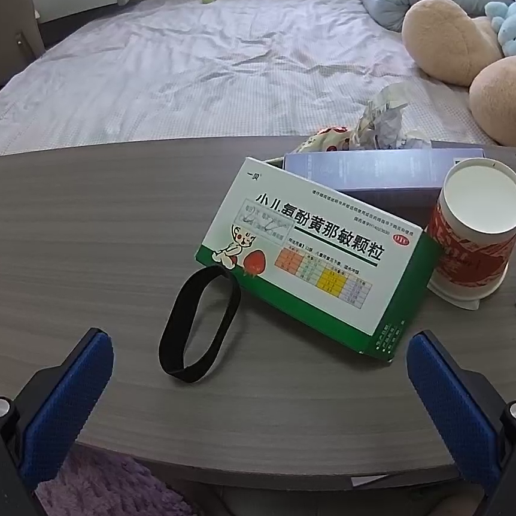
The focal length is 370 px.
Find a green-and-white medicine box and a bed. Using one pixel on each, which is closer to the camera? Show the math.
Green-and-white medicine box: pixel (309, 257), depth ≈ 21.4 cm
Bed: pixel (201, 69), depth ≈ 75.9 cm
Comparison: 21.4 < 75.9
Closer to the camera: green-and-white medicine box
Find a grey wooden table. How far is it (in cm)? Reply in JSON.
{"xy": [33, 242], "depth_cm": 29.8}
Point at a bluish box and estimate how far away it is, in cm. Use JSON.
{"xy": [369, 173], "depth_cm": 24.9}
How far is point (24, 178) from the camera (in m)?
0.37
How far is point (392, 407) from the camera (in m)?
0.19
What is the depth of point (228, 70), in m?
0.74
